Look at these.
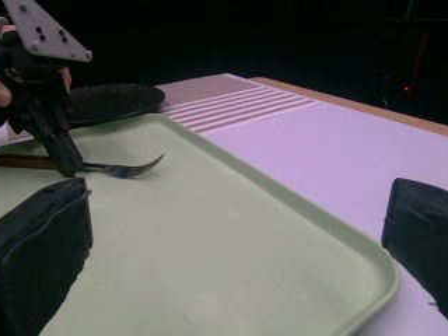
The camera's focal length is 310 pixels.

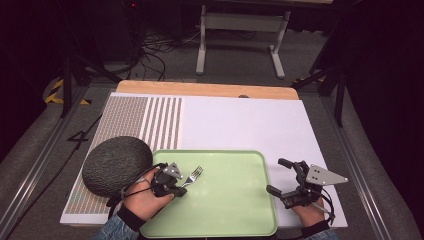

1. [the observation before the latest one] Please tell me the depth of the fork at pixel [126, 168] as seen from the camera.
0.303 meters.
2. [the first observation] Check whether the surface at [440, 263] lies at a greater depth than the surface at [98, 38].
No.
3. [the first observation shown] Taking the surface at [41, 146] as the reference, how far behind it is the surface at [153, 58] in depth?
0.410 meters.
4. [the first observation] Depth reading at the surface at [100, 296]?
0.177 meters.
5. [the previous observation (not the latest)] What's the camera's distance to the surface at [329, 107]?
0.500 meters.
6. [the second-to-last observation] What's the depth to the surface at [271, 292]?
0.181 meters.
